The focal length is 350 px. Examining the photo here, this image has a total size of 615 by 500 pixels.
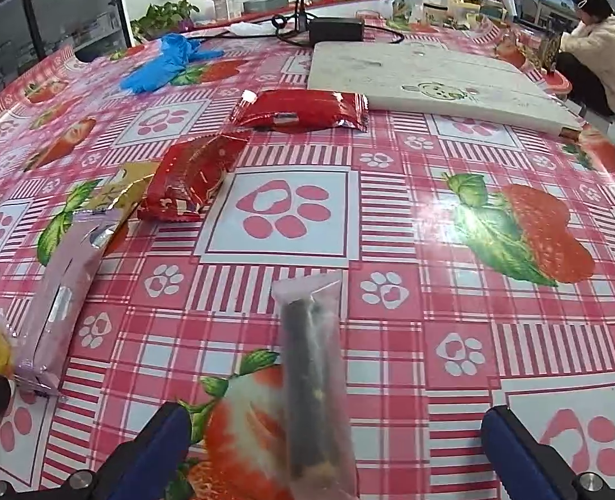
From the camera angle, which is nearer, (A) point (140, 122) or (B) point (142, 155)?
(B) point (142, 155)

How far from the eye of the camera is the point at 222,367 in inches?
4.68

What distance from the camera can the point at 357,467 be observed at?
3.64 inches

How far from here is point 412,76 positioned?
0.275m

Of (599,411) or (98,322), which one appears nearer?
(599,411)

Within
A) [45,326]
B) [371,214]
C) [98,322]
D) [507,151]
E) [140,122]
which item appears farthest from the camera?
[140,122]

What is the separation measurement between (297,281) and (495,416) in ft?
0.291

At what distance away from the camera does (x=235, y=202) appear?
178 millimetres

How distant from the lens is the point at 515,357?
0.112 metres

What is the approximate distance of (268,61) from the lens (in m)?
0.348

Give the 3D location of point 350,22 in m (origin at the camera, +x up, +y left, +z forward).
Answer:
(0.281, -0.045, 0.356)

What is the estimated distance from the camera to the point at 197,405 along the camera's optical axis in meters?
0.110

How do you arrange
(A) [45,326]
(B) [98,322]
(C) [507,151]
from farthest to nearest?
(C) [507,151]
(B) [98,322]
(A) [45,326]

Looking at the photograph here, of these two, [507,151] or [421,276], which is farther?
[507,151]

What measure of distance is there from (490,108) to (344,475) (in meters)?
0.270

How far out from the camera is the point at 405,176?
0.187m

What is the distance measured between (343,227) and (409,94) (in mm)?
152

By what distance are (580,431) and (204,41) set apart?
2.024ft

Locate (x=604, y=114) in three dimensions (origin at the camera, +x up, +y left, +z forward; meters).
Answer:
(0.799, -1.484, 1.205)

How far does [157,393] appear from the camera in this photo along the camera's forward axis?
113 millimetres

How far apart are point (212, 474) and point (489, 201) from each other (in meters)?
0.183

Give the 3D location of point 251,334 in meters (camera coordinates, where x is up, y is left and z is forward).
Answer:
(-0.031, 0.022, 0.128)

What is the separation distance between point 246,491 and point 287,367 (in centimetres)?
4.4
